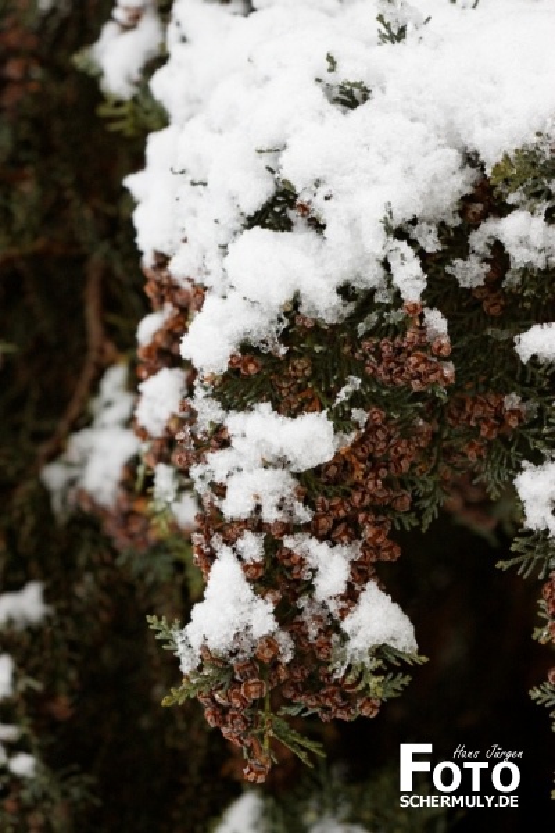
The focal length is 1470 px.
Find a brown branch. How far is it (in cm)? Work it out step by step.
Pixel: (92, 363)
Edges: (39, 468), (103, 265)
Apparent size = √((103 − 39)² + (468 − 265)²) = 213 px
Actual size ≈ 9.5 cm
Distance = focal length × actual size ÷ apparent size = 1470 × 9.5 ÷ 213 = 65.6 cm
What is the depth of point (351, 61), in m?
0.48
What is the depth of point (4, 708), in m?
0.61
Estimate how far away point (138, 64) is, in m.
0.56
